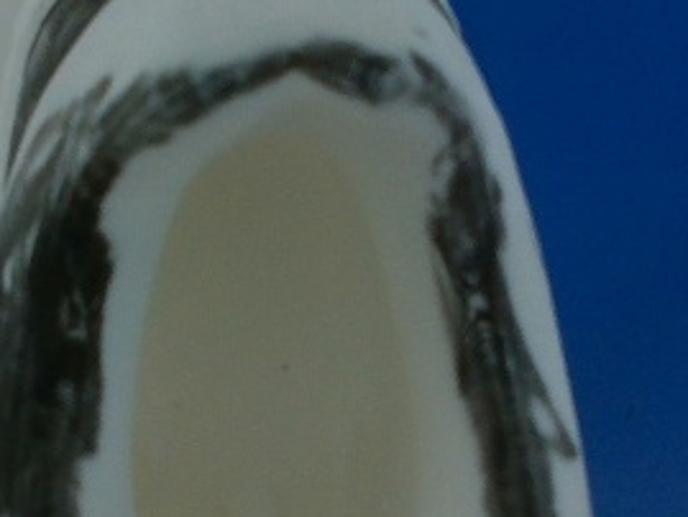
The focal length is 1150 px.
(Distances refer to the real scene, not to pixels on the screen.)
> need distance the spot at (461, 21) to the spot at (287, 357)
roughly 0.097 metres
> Along the viewing direction, how far away is the spot at (1, 374)?
roughly 0.085 metres
> Camera distance of the spot at (461, 21)?
roughly 0.185 metres
> Hey, which is nearer the camera, the spot at (456, 65) or the spot at (272, 182)?
the spot at (272, 182)
